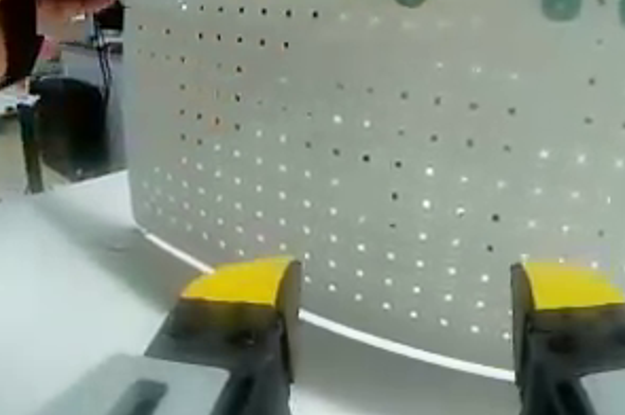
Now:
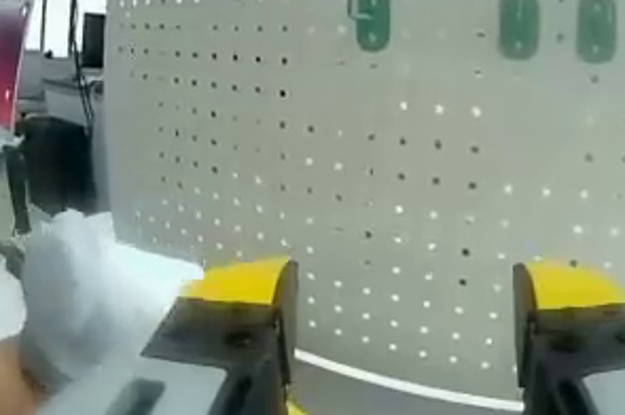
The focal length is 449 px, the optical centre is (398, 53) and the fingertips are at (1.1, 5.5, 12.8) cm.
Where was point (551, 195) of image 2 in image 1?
[587, 163]
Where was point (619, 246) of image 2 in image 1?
out of view
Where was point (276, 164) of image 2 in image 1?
[302, 121]
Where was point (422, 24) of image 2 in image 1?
out of view
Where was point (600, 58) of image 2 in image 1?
out of view
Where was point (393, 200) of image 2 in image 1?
[423, 161]
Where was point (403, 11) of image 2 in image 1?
out of view
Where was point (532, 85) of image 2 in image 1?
[573, 48]
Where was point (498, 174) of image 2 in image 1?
[534, 138]
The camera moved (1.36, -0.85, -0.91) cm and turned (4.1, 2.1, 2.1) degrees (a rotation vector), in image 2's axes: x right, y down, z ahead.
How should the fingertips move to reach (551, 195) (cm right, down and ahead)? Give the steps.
In image 1: (587, 163)
Lens distortion: too large to triangulate
Depth ≈ 27.7 cm
Right of the camera ≈ 10.3 cm
Down from the camera ≈ 9.5 cm
Offset = (right, down, depth) - fingertips = (10.3, 9.5, 27.7) - (1.1, 5.5, 12.8) = (9.2, 4.0, 14.9) cm
Is that point where the fingertips would close? no
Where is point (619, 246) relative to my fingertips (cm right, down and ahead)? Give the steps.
In image 1: out of view, so can't triangulate
Depth ≈ 25.9 cm
Right of the camera ≈ 15.1 cm
Down from the camera ≈ 13.2 cm
Offset = (right, down, depth) - fingertips = (15.1, 13.2, 25.9) - (1.1, 5.5, 12.8) = (14.0, 7.7, 13.1) cm
Is that point where the fingertips would close? no
